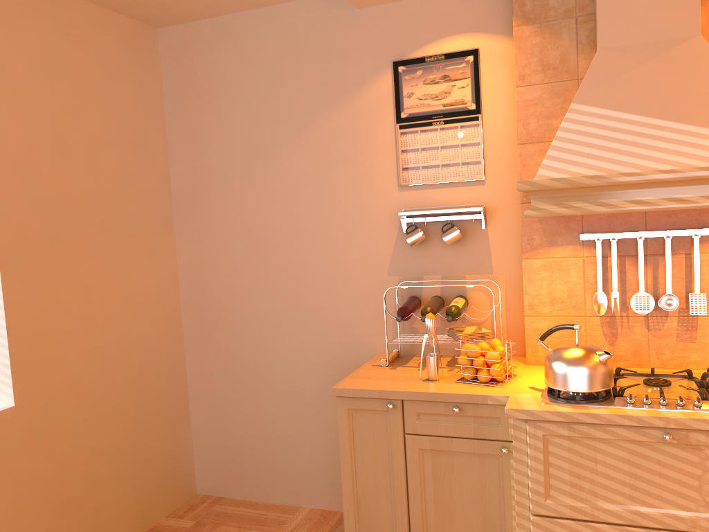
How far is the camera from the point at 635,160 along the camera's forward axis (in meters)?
2.08

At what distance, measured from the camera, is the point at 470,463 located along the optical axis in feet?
7.99

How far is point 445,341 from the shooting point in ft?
9.94

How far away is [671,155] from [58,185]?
2.50 m

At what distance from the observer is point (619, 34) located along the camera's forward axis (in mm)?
2270

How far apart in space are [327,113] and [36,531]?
7.60 feet

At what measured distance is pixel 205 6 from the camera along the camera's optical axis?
314 cm

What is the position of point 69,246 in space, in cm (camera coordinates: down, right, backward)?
(-9, -131, -282)

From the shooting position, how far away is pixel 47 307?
2.69 m

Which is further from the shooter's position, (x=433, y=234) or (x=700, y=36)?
(x=433, y=234)

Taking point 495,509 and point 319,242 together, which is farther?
point 319,242

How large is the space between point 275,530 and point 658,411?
201 centimetres

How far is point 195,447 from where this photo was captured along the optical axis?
3.63m

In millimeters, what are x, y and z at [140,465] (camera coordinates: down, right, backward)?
(1045, -1121, -3212)

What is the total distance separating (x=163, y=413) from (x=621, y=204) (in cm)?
258

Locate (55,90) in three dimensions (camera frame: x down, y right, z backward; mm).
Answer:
(-790, -1348, -2765)

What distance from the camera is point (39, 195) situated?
2.67 m

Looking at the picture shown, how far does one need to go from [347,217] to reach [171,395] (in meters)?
1.44

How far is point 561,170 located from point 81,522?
8.51 feet

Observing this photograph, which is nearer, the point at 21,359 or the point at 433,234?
the point at 21,359

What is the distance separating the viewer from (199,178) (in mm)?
3440

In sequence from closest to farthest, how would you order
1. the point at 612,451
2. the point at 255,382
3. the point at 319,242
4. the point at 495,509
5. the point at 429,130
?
the point at 612,451, the point at 495,509, the point at 429,130, the point at 319,242, the point at 255,382

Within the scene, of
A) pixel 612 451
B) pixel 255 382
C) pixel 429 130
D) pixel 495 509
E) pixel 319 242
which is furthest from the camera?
pixel 255 382
